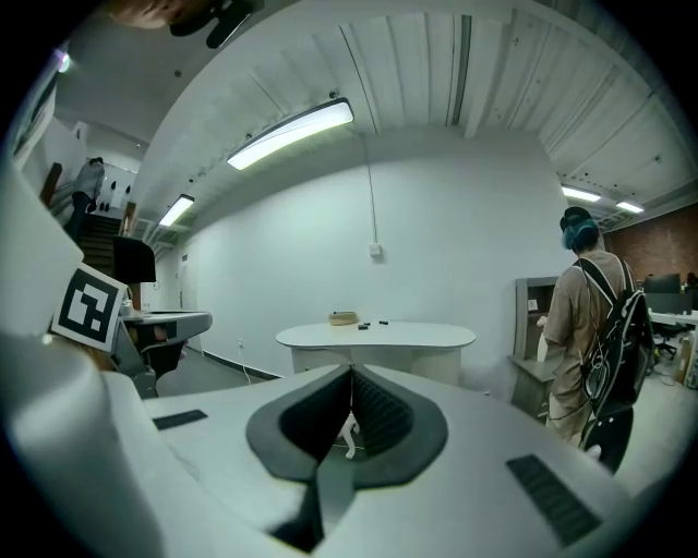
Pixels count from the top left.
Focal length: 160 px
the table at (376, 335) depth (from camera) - 948 mm
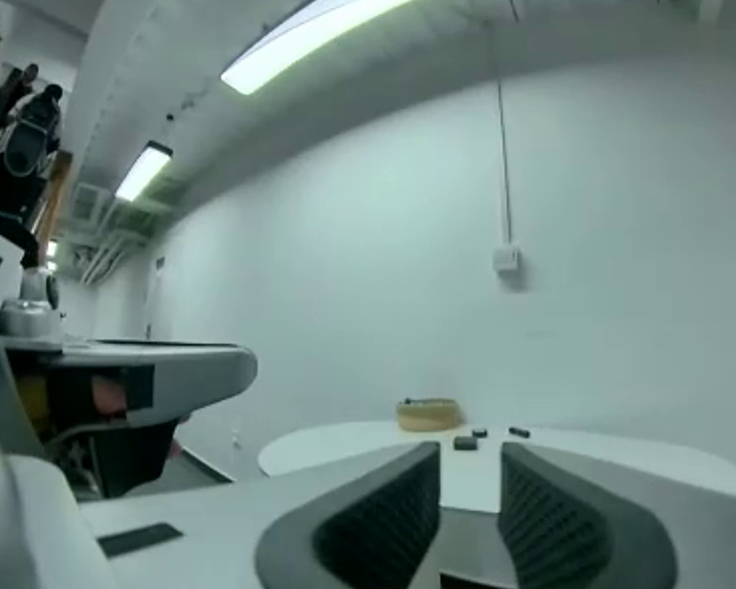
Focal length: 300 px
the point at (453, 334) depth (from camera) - 807 mm
